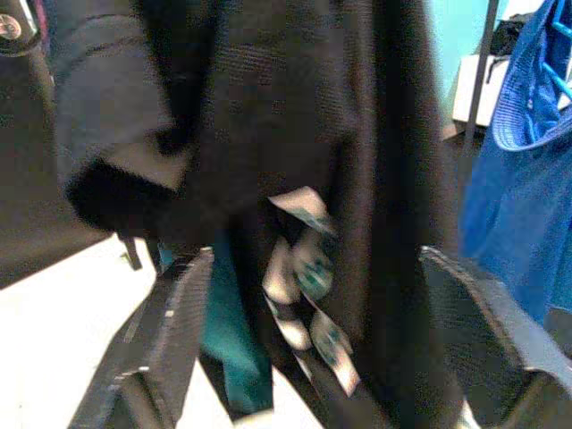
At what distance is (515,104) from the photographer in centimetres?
48.6

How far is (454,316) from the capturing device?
0.091 meters

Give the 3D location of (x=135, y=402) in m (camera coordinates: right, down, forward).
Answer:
(-0.028, 0.036, 0.067)

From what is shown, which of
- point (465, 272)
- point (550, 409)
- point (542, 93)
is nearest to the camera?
point (550, 409)

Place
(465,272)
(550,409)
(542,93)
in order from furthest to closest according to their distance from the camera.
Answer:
(542,93), (465,272), (550,409)

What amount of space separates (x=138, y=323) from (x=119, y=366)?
12mm

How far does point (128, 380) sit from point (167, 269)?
0.034 m

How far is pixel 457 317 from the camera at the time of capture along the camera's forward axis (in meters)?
0.090

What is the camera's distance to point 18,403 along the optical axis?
0.879 m

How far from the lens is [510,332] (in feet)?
0.239

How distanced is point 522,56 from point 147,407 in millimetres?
583

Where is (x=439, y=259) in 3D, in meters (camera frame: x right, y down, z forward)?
(0.044, 0.015, 0.102)

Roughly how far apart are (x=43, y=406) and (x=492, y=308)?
1.111 m

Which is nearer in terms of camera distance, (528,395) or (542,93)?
(528,395)

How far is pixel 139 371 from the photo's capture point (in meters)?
0.067

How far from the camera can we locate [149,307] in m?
0.082

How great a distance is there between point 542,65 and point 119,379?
59.5cm

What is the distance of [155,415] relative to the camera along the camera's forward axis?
0.233 feet

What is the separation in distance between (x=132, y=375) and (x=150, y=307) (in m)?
0.019

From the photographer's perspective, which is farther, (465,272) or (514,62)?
(514,62)

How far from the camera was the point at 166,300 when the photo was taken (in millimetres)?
84

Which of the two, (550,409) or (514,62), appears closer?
(550,409)

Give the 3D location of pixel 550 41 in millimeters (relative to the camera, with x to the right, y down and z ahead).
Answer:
(351, -219, 475)
